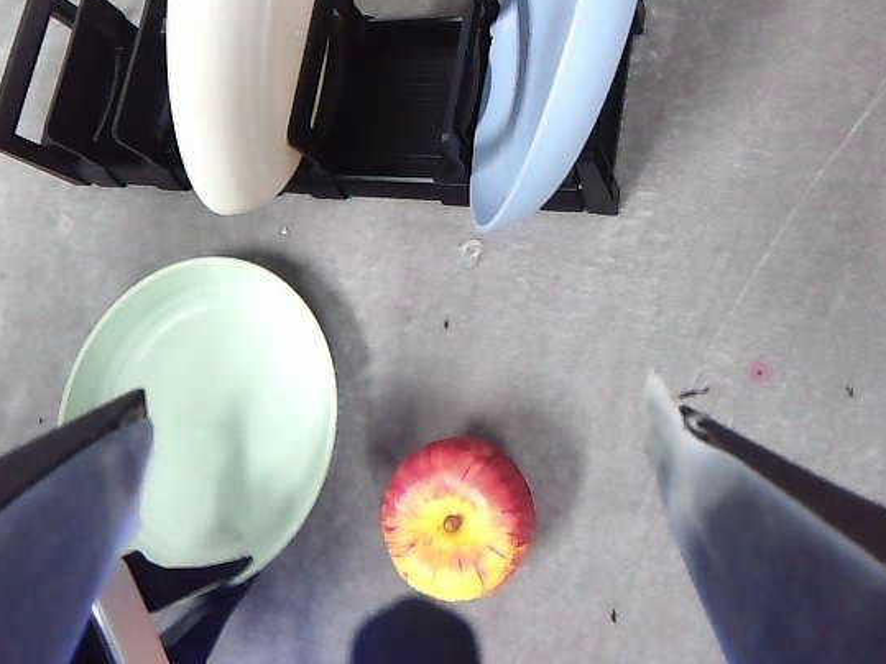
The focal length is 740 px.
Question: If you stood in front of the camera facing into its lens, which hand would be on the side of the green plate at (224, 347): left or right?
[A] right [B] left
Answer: [A]

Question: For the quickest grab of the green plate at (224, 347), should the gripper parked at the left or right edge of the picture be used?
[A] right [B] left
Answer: [B]

